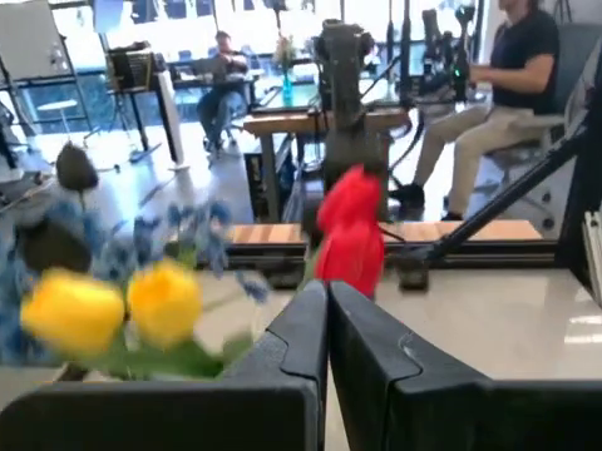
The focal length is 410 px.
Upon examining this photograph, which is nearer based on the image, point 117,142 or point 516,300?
point 516,300

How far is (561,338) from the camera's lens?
1.802ft

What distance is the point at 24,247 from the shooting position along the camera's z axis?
22.2cm

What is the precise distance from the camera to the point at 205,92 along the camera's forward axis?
3.920 m

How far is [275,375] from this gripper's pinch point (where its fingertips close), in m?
0.052

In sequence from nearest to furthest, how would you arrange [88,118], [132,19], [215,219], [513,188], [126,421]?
[126,421]
[215,219]
[513,188]
[132,19]
[88,118]

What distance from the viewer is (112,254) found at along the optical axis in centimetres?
31.5

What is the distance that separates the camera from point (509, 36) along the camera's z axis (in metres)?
2.142

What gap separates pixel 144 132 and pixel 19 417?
175.60 inches

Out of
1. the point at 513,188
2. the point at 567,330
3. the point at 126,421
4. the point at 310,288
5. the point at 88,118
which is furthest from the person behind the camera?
the point at 88,118

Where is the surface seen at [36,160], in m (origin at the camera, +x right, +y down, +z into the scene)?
(-2.681, -0.656, 4.004)

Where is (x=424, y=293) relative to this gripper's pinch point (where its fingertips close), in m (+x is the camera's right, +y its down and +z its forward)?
(0.190, 0.089, 0.545)

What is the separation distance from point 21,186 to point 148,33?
1.805m

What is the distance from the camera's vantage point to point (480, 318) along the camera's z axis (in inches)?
23.41

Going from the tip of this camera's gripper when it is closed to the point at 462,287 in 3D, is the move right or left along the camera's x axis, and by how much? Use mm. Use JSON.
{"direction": "right", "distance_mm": 254}

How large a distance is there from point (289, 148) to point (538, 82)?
1.510 meters

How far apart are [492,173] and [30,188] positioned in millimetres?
3825

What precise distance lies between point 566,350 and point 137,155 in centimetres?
437.7

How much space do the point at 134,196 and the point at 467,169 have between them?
2526mm

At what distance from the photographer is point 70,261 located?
230 mm

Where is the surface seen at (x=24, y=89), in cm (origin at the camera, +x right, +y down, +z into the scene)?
(-277.9, -136.7, 395.6)

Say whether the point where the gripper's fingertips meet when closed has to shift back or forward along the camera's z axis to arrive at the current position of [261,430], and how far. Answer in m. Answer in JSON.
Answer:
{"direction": "back", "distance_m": 0.074}

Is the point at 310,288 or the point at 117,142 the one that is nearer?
the point at 310,288

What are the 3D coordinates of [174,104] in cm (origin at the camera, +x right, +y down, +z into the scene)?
(-116.9, -111.9, 371.8)

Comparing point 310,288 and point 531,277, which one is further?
point 531,277

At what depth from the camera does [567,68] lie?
211.0 centimetres

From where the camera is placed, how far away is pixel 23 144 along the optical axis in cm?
402.9
